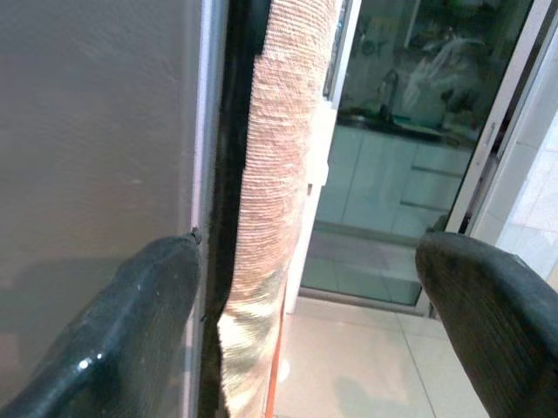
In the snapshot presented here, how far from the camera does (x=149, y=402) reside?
0.071 m

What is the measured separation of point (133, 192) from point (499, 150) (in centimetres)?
133.0

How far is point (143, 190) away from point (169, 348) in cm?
8.6

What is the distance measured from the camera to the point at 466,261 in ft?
0.260

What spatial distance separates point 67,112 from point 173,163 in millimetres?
43

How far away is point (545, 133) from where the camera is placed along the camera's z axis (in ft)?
3.483

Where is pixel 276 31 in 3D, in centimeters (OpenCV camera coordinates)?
(-0.1, -6.5, 13.1)

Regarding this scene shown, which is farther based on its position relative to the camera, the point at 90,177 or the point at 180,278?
the point at 90,177

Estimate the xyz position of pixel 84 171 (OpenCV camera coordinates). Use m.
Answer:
(-0.080, -0.015, 0.147)

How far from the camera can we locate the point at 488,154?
1.200 m

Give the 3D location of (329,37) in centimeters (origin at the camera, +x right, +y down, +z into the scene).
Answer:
(2.2, -7.6, 15.9)

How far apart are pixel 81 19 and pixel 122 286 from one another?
10.5cm

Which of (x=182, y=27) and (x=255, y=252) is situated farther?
(x=255, y=252)

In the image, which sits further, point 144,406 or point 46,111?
point 46,111

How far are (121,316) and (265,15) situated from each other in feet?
0.360

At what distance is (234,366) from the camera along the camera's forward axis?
18.4 centimetres

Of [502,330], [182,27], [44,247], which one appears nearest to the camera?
[502,330]

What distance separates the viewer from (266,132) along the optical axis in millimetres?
147

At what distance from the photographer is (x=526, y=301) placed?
0.207 feet

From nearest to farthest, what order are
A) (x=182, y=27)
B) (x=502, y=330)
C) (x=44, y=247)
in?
(x=502, y=330) → (x=182, y=27) → (x=44, y=247)

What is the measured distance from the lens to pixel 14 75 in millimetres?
133

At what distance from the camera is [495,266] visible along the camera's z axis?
7.2 centimetres

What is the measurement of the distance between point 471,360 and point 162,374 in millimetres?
66
